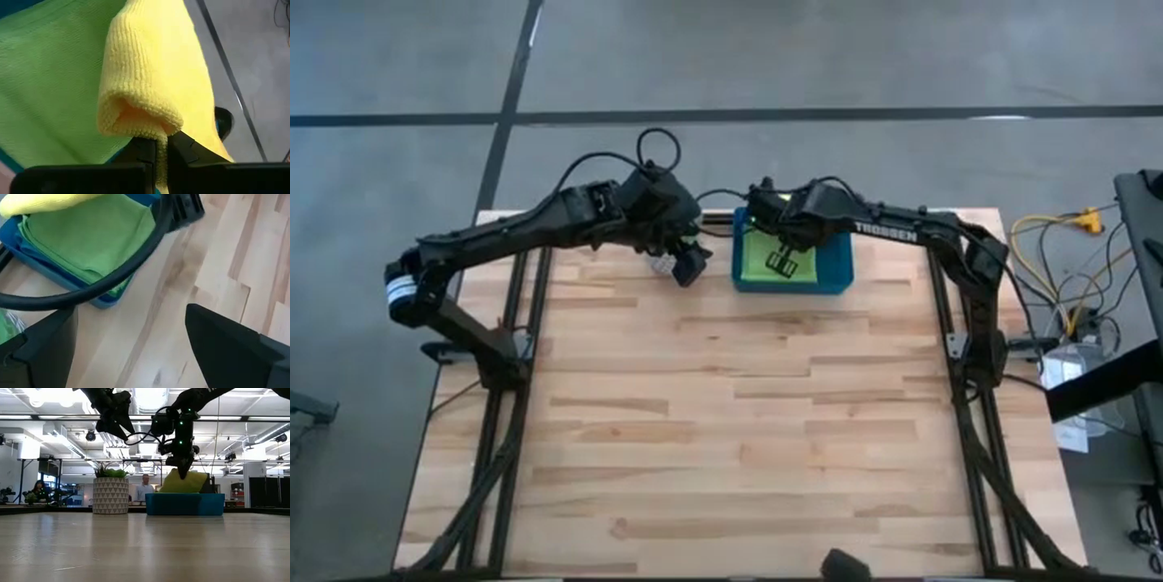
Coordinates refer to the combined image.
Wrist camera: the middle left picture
How much does the wrist need to advance for the fingertips to be even with the tray near x=46, y=269? 21.6 cm.
Looking at this frame, should the TCP go left to align with the green towel near x=87, y=236? (yes/no) Yes
How much more forward travel do the fingers need to be level with the green towel near x=87, y=236? It's 24.8 cm.
Which side of the fingers is the tray near x=46, y=269 on, and how far over? Looks like 10.0 cm left.
